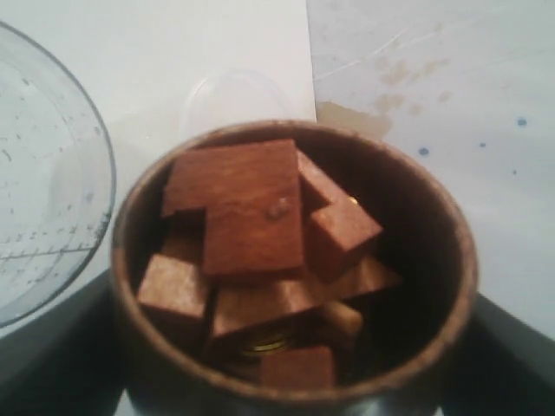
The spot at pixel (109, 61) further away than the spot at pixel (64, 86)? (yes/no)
yes

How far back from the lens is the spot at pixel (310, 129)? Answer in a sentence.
From where the picture was taken, the spot at pixel (310, 129) is about 4.2 inches away.

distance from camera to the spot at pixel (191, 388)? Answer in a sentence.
The depth of the spot at pixel (191, 388) is 2.5 inches.

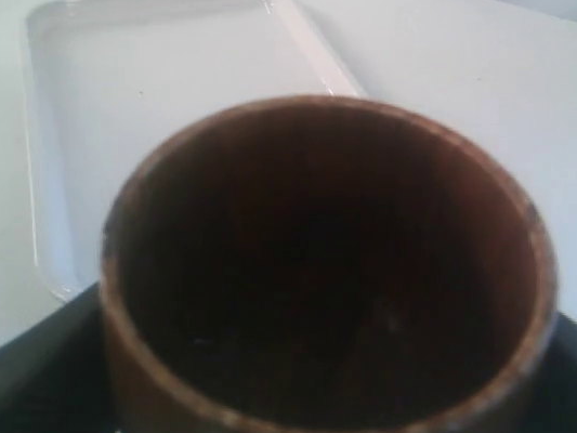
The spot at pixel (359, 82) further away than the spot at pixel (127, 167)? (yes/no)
yes

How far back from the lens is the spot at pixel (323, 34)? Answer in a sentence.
From where the picture was taken, the spot at pixel (323, 34) is about 14.5 inches away.

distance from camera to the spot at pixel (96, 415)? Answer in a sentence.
The depth of the spot at pixel (96, 415) is 3.4 inches.

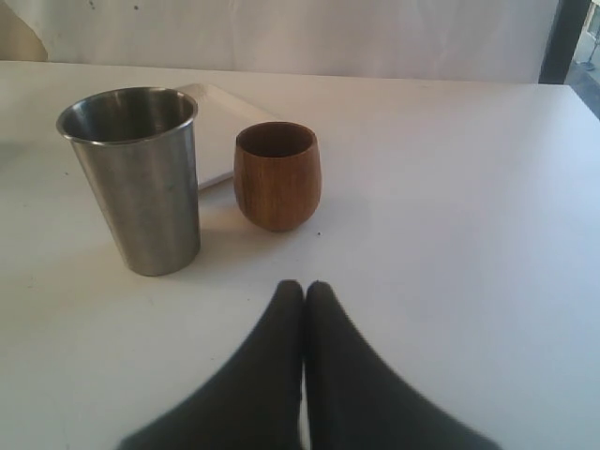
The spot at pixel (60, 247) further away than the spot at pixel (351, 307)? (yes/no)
yes

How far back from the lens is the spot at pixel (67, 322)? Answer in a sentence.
From where the picture was taken, the spot at pixel (67, 322) is about 12.6 inches away.

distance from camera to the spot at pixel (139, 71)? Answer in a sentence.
The depth of the spot at pixel (139, 71) is 28.8 inches.

